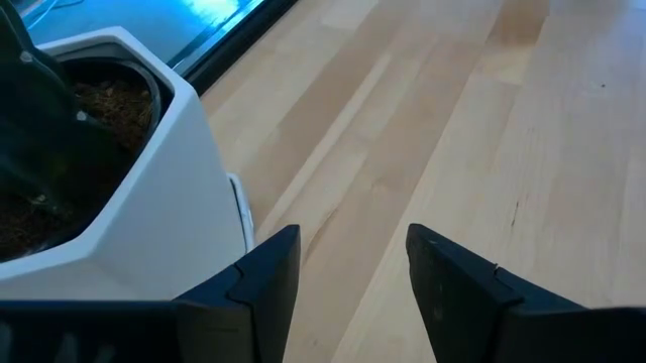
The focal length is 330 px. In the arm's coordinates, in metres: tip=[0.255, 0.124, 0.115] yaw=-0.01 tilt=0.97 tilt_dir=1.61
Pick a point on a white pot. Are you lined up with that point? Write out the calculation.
White pot: pixel (163, 238)
Spot straight below the gripper: (357, 325)
Offset right in the picture ~ -0.081 m
Offset up in the picture ~ 0.014 m
Picture right, in the arm's axes = (cos(yaw), sin(yaw)) = (cos(-0.01), sin(-0.01)) = (1.000, -0.010)
Picture up, in the arm's axes = (-sin(yaw), cos(yaw)) = (0.010, 1.000)
Move = offset right * picture right + offset up * picture up = -0.081 * (1.000, -0.010) + 0.014 * (0.010, 1.000) = (-0.081, 0.015) m
New position = tip + move = (0.255, 0.124) + (-0.081, 0.015) = (0.174, 0.139) m
Length of the move = sqrt((-0.081)**2 + 0.015**2) = 0.082 m
Lined up (within 0.02 m)? 0.082 >= 0.02, so no
